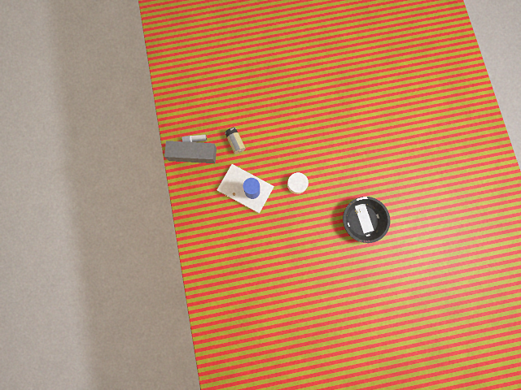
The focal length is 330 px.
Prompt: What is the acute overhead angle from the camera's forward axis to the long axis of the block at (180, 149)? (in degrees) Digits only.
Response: 85

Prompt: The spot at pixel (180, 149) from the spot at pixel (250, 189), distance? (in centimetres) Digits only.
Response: 17.6

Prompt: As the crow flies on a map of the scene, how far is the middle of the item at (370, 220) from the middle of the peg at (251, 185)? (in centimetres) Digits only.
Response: 23.4

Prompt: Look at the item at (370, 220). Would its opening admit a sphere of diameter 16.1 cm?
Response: no

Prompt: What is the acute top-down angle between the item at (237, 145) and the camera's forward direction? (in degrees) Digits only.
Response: 23

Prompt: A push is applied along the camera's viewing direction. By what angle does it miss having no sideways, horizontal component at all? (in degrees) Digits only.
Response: 9

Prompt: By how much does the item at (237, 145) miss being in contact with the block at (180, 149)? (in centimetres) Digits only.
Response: 2.9

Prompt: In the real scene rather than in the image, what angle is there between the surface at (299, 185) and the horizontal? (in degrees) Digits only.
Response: 0

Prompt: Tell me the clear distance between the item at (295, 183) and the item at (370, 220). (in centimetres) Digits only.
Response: 8.7

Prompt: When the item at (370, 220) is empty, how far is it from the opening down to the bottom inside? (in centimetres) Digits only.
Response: 2.5

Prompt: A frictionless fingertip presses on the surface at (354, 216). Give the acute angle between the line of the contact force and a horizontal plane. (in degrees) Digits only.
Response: 89

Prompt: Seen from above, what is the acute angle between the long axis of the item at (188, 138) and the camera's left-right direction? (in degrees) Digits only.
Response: 6

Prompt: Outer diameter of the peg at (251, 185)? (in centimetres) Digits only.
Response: 3.2

